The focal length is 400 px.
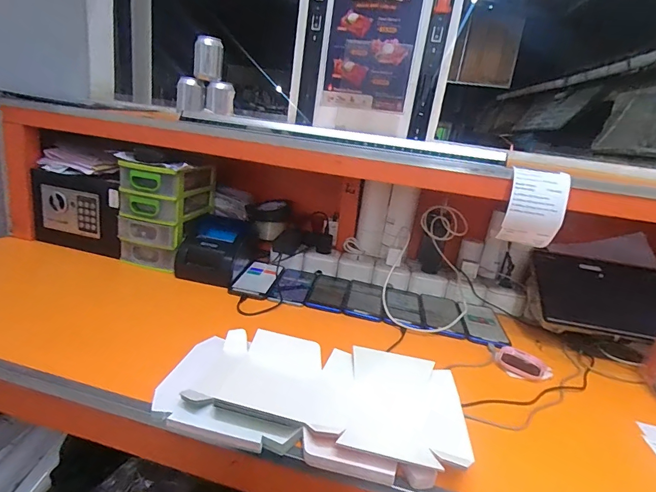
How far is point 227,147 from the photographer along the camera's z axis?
816mm

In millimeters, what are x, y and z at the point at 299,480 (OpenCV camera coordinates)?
(-34, 275, 464)

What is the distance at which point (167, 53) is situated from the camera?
59.41 inches

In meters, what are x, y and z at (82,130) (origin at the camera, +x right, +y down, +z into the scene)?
(-0.528, -0.248, 0.825)

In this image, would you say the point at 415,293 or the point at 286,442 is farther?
the point at 415,293

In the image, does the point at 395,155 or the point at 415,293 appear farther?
the point at 415,293

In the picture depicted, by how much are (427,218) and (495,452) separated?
21.59 inches

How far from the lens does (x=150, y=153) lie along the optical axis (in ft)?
2.67

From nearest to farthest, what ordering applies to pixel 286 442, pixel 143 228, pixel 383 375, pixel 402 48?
1. pixel 286 442
2. pixel 383 375
3. pixel 143 228
4. pixel 402 48

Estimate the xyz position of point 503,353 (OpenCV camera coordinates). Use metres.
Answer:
(0.298, 0.184, 0.696)

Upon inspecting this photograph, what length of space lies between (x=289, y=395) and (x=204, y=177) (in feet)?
1.99

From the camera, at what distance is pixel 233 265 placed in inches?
32.31

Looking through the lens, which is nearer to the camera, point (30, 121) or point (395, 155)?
point (395, 155)

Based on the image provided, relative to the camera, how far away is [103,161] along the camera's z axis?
88.6 centimetres

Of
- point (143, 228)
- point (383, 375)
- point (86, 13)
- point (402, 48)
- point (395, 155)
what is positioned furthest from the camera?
point (86, 13)

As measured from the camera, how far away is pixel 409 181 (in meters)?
0.75

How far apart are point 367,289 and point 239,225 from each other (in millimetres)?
355

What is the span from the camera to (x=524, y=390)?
0.61m

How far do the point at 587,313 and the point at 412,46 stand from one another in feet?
2.28

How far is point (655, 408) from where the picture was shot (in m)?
0.63

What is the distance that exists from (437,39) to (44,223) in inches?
40.35

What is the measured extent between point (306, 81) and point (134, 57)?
90.3cm

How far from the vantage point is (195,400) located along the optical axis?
17.73 inches
